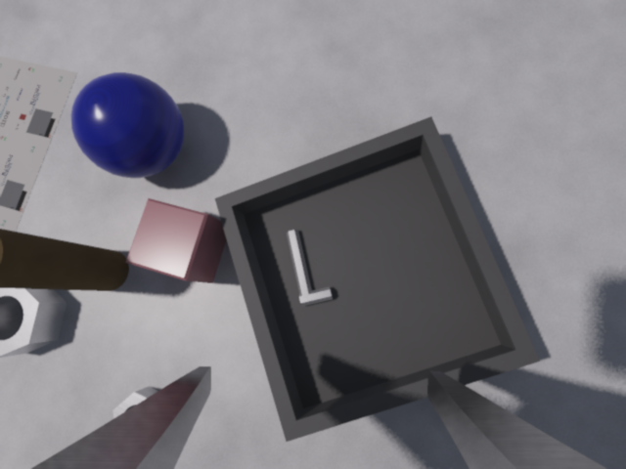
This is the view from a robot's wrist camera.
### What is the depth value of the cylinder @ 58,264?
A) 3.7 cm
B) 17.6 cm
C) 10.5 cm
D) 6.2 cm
B

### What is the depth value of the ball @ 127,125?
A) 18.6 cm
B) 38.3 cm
A

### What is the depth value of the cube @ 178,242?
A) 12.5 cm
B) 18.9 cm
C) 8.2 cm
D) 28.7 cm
B

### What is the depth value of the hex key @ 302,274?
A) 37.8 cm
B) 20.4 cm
B

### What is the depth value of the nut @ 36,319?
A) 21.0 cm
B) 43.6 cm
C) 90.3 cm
A

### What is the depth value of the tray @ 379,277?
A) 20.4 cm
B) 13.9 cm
A

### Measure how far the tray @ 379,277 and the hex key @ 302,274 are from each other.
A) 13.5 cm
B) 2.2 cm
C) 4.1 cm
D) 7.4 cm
C

